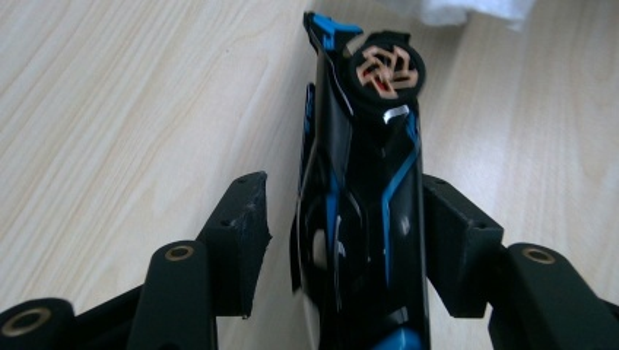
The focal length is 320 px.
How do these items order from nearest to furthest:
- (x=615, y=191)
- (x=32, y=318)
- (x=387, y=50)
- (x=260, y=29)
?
(x=32, y=318), (x=387, y=50), (x=615, y=191), (x=260, y=29)

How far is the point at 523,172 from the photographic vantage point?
138mm

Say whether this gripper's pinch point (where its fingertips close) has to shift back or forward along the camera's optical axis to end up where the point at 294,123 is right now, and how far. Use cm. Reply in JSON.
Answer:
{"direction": "forward", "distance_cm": 4.3}

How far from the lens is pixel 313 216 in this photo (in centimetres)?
7.9

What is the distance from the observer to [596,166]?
5.34 inches

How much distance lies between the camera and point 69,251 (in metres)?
0.146

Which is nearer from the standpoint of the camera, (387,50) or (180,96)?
(387,50)

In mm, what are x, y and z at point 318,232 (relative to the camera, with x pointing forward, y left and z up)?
(76, -3, -14)

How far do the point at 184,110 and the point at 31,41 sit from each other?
0.114 m

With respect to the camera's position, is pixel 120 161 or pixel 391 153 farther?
pixel 120 161

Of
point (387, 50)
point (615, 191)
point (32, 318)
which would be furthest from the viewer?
point (615, 191)

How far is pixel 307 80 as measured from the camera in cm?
16.1

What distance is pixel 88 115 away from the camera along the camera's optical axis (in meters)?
0.167

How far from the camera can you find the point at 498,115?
146mm

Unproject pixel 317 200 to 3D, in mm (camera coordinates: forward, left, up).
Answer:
(77, -2, -6)

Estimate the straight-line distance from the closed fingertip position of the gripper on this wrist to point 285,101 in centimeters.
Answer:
6.7

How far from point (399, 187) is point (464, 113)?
10.2 cm

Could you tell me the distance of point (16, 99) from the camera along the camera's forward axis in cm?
17.5

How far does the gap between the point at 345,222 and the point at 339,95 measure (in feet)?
0.095

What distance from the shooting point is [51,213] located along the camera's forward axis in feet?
0.501

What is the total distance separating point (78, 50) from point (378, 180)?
0.200 m

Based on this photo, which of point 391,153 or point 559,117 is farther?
point 559,117

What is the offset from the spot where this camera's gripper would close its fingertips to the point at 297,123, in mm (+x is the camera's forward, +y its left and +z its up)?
(43, 16, 32)

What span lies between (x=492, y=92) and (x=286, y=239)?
11.9cm

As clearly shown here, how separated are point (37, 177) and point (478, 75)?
227mm

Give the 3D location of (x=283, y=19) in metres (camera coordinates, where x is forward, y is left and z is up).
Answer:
(0.174, 0.013, 0.086)

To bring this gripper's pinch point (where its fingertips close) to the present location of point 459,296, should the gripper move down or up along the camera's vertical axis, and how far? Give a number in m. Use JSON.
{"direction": "down", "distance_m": 0.022}
